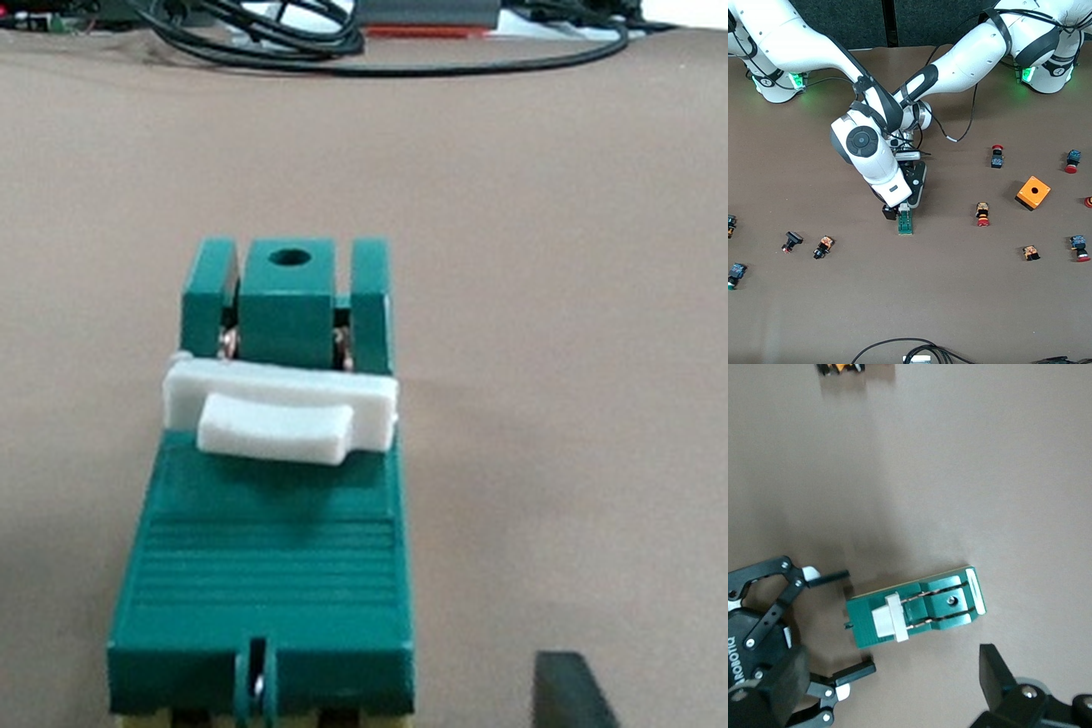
Question: Is it the case that the point at (49, 464) lies farther from the camera than the load switch near (266, 548)? (yes/no)
Answer: yes

Question: Am I right that the point at (261, 656) is closer to the camera than the point at (123, 474), or not? (yes/no)
Answer: yes

Question: How distant is the load switch near (266, 548) from the point at (539, 377)? (Unit: centimetres) Digits only.
Answer: 12.1

